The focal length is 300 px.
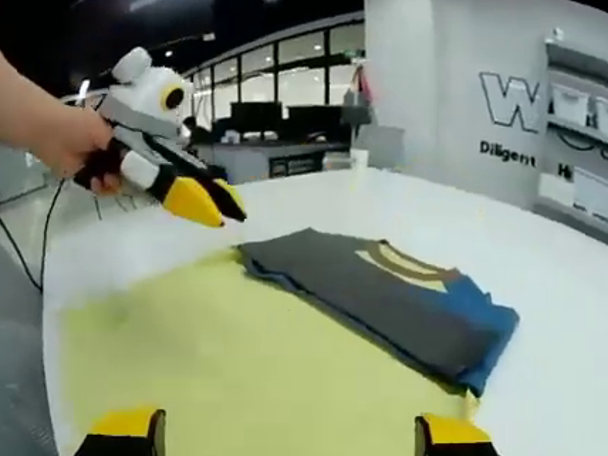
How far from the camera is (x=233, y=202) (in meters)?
0.26

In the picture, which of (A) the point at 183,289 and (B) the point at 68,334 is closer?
(B) the point at 68,334

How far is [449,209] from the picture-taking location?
2.322 feet

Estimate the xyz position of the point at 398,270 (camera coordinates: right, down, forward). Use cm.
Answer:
(12.3, 5.2, 37.6)

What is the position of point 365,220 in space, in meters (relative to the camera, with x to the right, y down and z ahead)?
(0.118, -0.015, 0.571)

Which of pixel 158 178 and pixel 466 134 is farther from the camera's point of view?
pixel 466 134

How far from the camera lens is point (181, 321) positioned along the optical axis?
268 mm

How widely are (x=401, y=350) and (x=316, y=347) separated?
0.07 metres

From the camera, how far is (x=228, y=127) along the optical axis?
9.170 ft

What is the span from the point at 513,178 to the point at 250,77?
433.7cm

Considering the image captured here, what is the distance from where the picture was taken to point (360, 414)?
17.5 centimetres

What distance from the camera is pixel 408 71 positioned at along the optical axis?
2326mm

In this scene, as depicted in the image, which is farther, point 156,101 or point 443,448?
point 156,101

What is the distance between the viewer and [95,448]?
2.20 inches

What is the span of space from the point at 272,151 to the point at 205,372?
228.9 cm

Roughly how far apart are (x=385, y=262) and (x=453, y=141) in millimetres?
2519

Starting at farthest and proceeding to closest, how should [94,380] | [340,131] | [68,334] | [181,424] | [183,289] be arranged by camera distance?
[340,131] → [183,289] → [68,334] → [94,380] → [181,424]

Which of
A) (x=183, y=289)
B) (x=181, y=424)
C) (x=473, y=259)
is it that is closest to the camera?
(x=181, y=424)

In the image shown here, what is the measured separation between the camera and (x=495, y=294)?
1.081ft

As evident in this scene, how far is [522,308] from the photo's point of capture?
29.9 cm

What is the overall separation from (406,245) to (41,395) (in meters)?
0.52

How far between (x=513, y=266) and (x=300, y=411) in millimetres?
429

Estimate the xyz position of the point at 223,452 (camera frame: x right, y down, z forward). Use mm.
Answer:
(-48, 136, 142)
